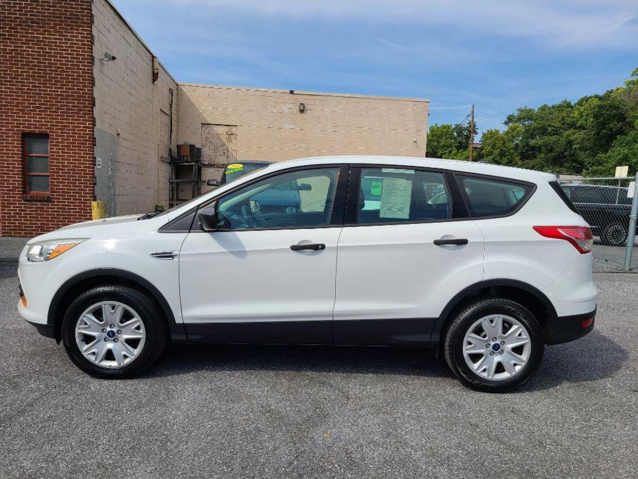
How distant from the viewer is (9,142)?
11531 millimetres

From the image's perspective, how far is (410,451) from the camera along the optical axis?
2949mm

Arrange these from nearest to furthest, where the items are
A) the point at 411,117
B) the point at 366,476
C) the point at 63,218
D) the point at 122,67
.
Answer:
the point at 366,476 → the point at 63,218 → the point at 122,67 → the point at 411,117

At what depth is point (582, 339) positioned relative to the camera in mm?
5262

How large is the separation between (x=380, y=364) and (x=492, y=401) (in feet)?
3.32

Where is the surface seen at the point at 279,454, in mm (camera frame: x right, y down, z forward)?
(-228, 1236, 2875)

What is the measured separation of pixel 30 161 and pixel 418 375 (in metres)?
11.3

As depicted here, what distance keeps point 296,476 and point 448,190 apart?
7.66 ft

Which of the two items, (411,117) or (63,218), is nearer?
(63,218)

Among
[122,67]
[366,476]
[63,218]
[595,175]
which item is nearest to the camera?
[366,476]

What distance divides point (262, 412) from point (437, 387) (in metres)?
1.40

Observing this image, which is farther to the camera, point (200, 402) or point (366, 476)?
point (200, 402)

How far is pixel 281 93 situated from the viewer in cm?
2298

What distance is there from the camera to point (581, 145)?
51875 millimetres

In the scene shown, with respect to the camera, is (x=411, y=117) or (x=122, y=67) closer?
(x=122, y=67)

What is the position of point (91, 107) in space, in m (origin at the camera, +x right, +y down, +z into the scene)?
(-5.41, -3.14, 11.90)

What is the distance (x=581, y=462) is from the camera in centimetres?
288

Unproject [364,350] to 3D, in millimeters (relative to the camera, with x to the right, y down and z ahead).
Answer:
(431, 1048, 4742)

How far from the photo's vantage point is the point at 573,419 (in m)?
3.42

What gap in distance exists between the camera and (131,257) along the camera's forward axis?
3.76m

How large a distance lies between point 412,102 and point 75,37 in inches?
638

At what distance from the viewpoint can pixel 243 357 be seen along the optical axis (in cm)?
443

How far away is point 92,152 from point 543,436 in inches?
459
